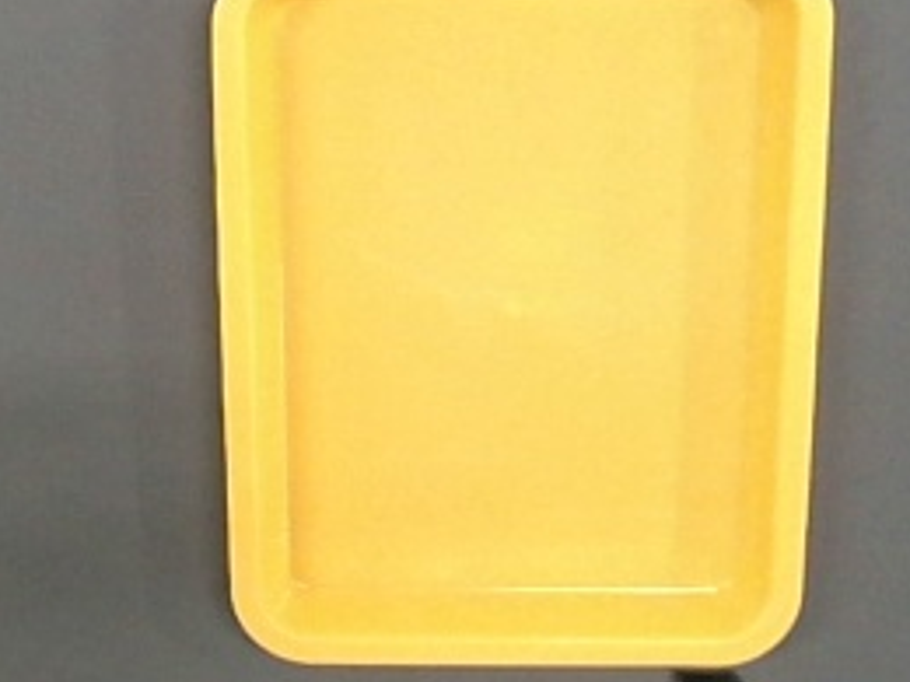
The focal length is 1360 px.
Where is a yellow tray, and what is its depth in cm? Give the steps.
Pixel: (523, 166)
Edge pixels: (222, 304), (817, 304)
Apparent size = 817 - 222 = 595 px
Real size: about 26.3 cm
Distance from the camera = focal length * real size / apparent size = 1360 * 26.3 / 595 = 60.1 cm
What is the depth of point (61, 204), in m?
0.633
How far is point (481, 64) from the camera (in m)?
0.608
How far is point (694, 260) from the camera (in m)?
0.620
